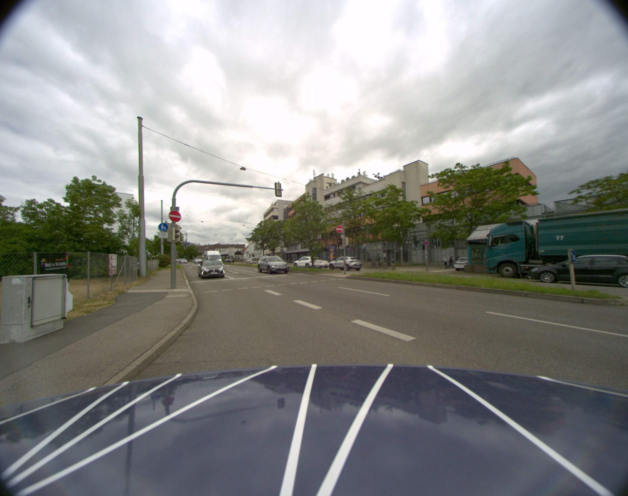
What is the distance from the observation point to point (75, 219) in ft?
44.3

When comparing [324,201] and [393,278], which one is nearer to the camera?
[393,278]

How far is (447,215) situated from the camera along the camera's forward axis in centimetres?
3186

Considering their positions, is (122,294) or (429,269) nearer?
(122,294)

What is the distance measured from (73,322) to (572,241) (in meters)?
22.3

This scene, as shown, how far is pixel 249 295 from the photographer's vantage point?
32.5 ft

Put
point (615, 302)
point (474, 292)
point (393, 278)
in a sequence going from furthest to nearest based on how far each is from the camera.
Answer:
point (393, 278)
point (474, 292)
point (615, 302)

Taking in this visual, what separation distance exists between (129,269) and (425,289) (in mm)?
15588

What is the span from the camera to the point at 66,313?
4.67 metres

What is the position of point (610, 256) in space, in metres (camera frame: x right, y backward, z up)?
(15.71, -11.83, -0.45)

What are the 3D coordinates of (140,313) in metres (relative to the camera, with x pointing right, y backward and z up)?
(-4.90, -6.39, -1.85)

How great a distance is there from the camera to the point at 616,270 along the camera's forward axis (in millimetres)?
10052

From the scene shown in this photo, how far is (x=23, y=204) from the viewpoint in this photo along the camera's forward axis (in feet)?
43.6

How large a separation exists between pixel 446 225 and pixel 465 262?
11.5m

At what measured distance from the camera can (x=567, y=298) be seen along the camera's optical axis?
6.53 metres

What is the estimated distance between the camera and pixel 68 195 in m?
15.0

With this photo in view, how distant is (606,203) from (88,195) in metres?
43.1

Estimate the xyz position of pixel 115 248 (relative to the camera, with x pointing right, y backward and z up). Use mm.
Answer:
(-12808, -14658, -6)

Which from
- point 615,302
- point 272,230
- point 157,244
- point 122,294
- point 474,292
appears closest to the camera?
point 615,302

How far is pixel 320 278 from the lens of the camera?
50.0 feet

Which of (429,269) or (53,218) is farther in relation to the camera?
(429,269)

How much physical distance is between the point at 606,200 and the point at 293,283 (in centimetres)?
3354

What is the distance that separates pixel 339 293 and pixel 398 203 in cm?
3387
